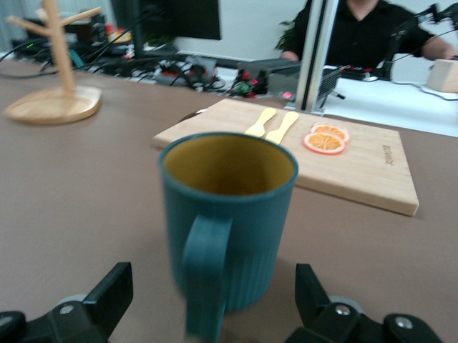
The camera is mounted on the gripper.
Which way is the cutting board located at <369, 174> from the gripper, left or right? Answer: For the cutting board located at <369, 174>, it's right.
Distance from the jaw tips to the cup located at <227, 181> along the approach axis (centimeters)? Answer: Approx. 5.1 cm.
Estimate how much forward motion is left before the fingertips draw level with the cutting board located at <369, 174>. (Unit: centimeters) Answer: 17.2 cm forward.
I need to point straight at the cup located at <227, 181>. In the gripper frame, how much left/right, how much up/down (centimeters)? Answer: Move 0.8 cm right and 5.3 cm up.
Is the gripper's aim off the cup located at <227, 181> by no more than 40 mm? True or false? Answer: false
